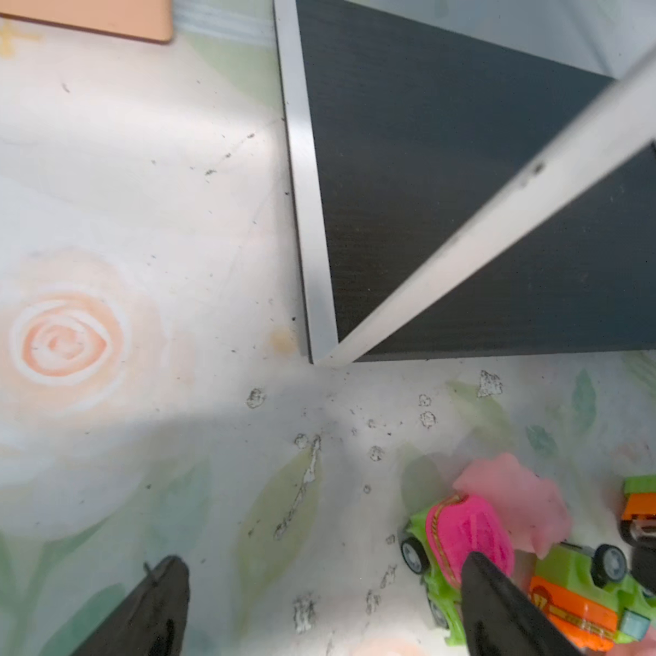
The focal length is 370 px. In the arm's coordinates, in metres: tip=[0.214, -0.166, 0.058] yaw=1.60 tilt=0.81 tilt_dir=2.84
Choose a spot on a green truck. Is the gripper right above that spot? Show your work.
Green truck: pixel (457, 540)
Where the gripper would land: (280, 530)
Gap right in the image ~ 0.060 m
Gap up in the image ~ -0.003 m
Image right, in the arm's axes = (cos(yaw), sin(yaw)) = (cos(1.60), sin(1.60)) = (-0.029, 1.000)
Image up, in the arm's axes = (-sin(yaw), cos(yaw)) = (-1.000, -0.029)
Move = gap right * image right + gap up * image up = 0.060 * (-0.029, 1.000) + (-0.003) * (-1.000, -0.029) = (0.001, 0.060) m
New position = tip + move = (0.214, -0.166) + (0.001, 0.060) = (0.215, -0.106) m
Distance to move = sqrt(0.001**2 + 0.060**2) = 0.060 m
Lined up (within 0.02 m)? 0.060 >= 0.02, so no
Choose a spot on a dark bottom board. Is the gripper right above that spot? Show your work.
Dark bottom board: pixel (445, 142)
Where the gripper would land: (280, 530)
Gap right in the image ~ 0.083 m
Gap up in the image ~ 0.182 m
Image right, in the arm's axes = (cos(yaw), sin(yaw)) = (cos(1.60), sin(1.60)) = (-0.029, 1.000)
Image up, in the arm's axes = (-sin(yaw), cos(yaw)) = (-1.000, -0.029)
Move = gap right * image right + gap up * image up = 0.083 * (-0.029, 1.000) + 0.182 * (-1.000, -0.029) = (-0.184, 0.078) m
New position = tip + move = (0.214, -0.166) + (-0.184, 0.078) = (0.030, -0.088) m
Distance to move = sqrt((-0.184)**2 + 0.078**2) = 0.200 m
Lined up (within 0.02 m)? 0.200 >= 0.02, so no
